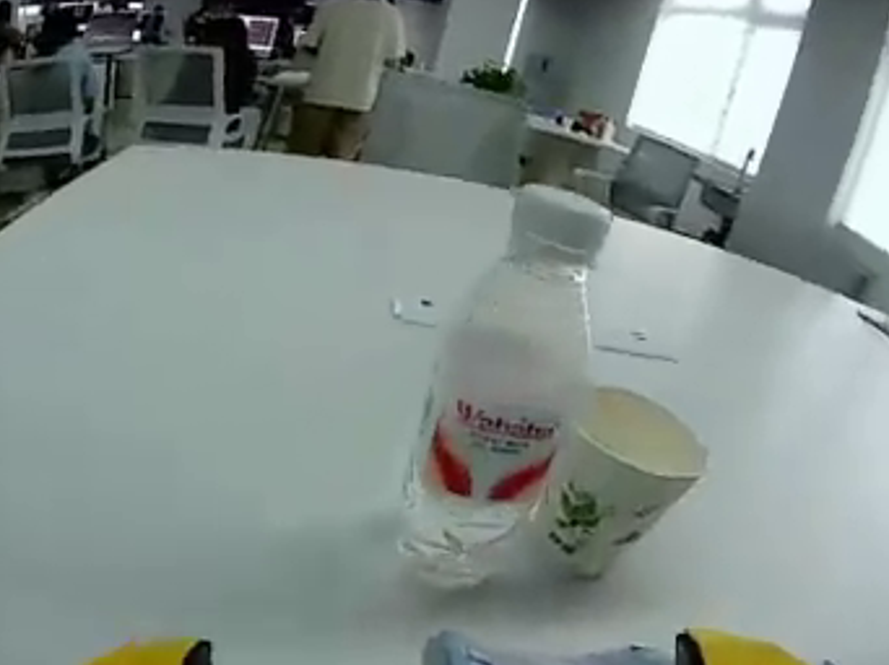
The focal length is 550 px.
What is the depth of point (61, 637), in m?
0.170
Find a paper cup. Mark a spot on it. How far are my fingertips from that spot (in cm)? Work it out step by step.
Where the fingertips would meet: at (433, 613), depth: about 12.4 cm
Paper cup: at (625, 481), depth: about 22.4 cm
Forward = object depth - fingertip depth = 22.4 - 12.4 = 10.0 cm
Right of the fingertips: about 8.0 cm
Down from the fingertips: about -1.6 cm
Straight-line distance = sqrt(forward^2 + right^2 + down^2) = sqrt(10.0^2 + 8.0^2 + (-1.6)^2) = 12.9 cm
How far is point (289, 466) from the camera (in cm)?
28.8
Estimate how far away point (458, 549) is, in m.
0.227
